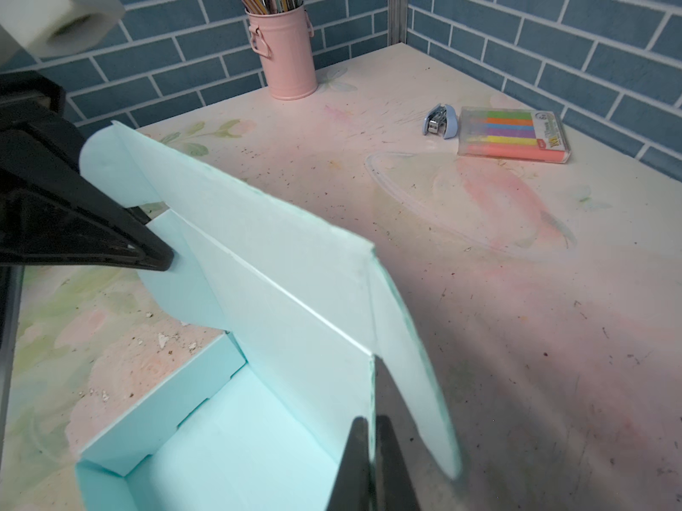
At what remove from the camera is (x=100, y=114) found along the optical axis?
56.4 cm

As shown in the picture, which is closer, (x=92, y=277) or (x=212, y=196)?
(x=212, y=196)

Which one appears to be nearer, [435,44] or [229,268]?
[229,268]

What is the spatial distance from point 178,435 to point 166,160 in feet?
0.660

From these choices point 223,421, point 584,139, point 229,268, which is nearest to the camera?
point 229,268

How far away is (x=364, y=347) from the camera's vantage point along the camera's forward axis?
0.091 m

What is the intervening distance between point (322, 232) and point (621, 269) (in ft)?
1.136

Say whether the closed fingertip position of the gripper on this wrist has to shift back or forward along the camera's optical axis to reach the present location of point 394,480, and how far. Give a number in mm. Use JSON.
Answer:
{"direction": "back", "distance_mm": 27}

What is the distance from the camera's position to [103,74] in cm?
53.4

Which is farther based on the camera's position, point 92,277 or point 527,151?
point 527,151

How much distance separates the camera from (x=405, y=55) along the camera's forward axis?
0.625 m

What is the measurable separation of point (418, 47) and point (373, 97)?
28.2 centimetres

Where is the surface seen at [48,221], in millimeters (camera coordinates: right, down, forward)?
(-156, -17, 172)

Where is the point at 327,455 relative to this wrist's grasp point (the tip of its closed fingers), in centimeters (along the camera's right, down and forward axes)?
(-1.7, 8.2, 11.4)

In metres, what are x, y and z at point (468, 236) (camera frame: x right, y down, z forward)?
(0.145, -0.019, 0.312)

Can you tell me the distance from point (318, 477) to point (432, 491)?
7.9cm

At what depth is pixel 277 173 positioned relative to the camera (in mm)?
421

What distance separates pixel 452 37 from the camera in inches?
23.22

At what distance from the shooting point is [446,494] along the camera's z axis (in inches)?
7.23

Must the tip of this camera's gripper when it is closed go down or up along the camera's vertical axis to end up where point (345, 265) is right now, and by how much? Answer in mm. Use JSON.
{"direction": "up", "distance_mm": 52}

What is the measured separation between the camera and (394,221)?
0.340 meters

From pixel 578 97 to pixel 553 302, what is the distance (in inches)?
14.16

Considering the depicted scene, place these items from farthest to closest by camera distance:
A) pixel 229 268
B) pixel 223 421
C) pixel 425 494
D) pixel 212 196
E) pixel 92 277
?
pixel 92 277
pixel 223 421
pixel 425 494
pixel 229 268
pixel 212 196

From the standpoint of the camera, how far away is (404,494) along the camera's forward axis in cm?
6.0

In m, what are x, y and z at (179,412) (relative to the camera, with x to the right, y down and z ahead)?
(-0.122, 0.112, 0.228)

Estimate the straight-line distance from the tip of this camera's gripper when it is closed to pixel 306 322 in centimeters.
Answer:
4.2

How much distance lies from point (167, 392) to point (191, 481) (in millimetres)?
61
